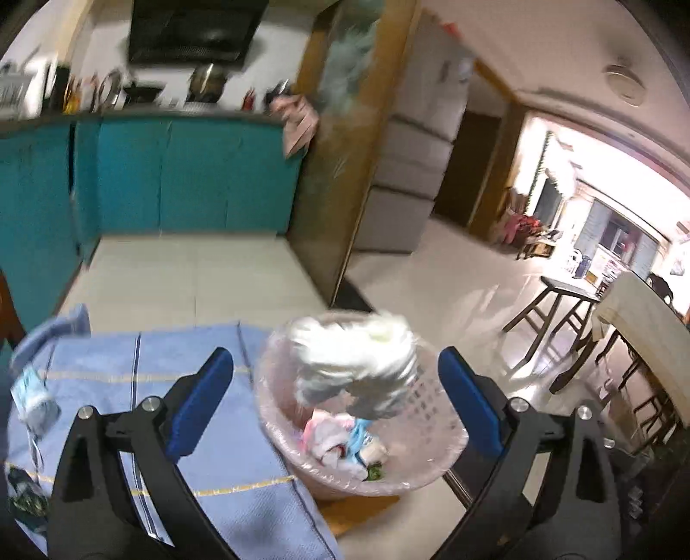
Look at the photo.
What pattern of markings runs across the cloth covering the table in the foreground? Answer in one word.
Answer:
Stripes
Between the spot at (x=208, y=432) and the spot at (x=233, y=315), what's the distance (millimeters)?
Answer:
860 millimetres
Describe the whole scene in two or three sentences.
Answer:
A two-fingered gripper is positioned over a cloth-covered table, with a bin holding crumpled waste just beyond it and a white bundle between its fingers. Behind is a kitchen area with teal cabinets and a cluttered counter. To the right, a shiny tiled floor leads past a stool and a covered table to a bright room.
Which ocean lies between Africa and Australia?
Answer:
The Indian Ocean lies between Africa and Australia.
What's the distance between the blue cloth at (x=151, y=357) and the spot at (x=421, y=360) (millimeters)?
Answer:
407 millimetres
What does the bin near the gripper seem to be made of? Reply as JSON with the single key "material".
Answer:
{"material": "plastic"}
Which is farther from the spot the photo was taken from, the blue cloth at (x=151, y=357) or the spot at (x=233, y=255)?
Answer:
the spot at (x=233, y=255)
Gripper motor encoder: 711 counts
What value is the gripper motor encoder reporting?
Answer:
The gripper motor encoder reports 711 counts.
